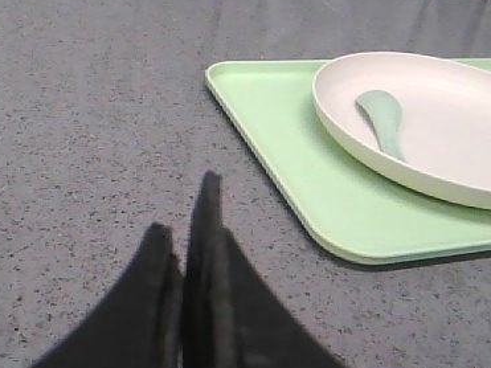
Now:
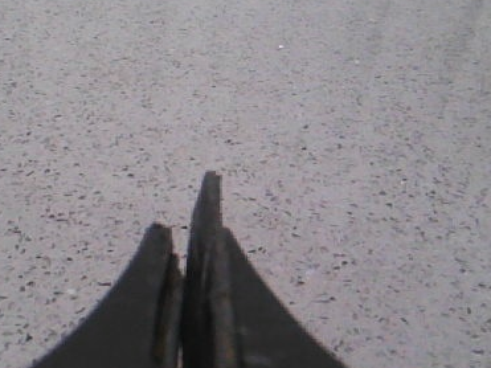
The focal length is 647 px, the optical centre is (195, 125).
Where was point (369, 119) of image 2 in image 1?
[77, 273]
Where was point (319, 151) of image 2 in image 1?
[27, 327]
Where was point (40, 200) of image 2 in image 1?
out of view
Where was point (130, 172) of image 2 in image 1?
out of view
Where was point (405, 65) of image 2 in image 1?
[116, 192]
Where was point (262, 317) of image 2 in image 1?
on the gripper
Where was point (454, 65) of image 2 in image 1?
[158, 184]
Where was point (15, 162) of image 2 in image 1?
out of view
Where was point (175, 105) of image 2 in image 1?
out of view
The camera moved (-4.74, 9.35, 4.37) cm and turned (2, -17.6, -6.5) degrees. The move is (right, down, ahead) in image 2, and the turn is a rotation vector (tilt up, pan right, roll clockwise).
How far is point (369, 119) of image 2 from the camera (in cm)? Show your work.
In image 1: (77, 273)
Lens distortion: small
Without the rotation = (77, 273) rotated by (-2, 17.6, 6.5) degrees = (260, 292)
Parallax in y = 292 - 119 = 173 px
Pixels from centre = 292 - 125 = 167 px
Depth = (focal length * move down - pixels from centre * move ahead) / parallax = (647 * 9.35 - 167 * 4.37) / 173 = (6049.45 - 729.79) / 173 = 5319.66 / 173 = 30.7 cm
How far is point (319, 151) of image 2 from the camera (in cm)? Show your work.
In image 1: (27, 327)
Lens distortion: small
Without the rotation = (27, 327) rotated by (-2, 17.6, 6.5) degrees = (206, 336)
Parallax in y = 336 - 151 = 185 px
Pixels from centre = 336 - 125 = 211 px
Depth = (focal length * move down - pixels from centre * move ahead) / parallax = (647 * 9.35 - 211 * 4.37) / 185 = (6049.45 - 922.07) / 185 = 5127.38 / 185 = 27.7 cm
